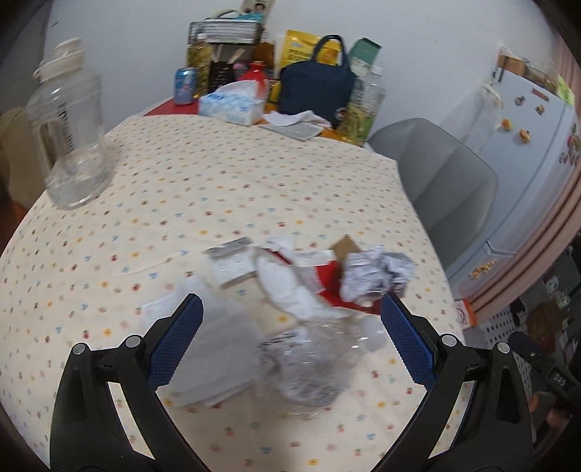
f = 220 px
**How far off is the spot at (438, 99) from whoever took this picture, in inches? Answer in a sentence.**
In camera coordinates, the spot at (438, 99) has a depth of 30.2 inches.

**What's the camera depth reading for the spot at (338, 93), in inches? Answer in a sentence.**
Relative to the camera, the spot at (338, 93) sits at a depth of 20.4 inches.

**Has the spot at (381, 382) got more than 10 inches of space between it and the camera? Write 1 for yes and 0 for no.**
0

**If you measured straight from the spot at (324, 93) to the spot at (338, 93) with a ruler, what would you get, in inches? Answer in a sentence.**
The segment joining the spot at (324, 93) and the spot at (338, 93) has a length of 1.6 inches.

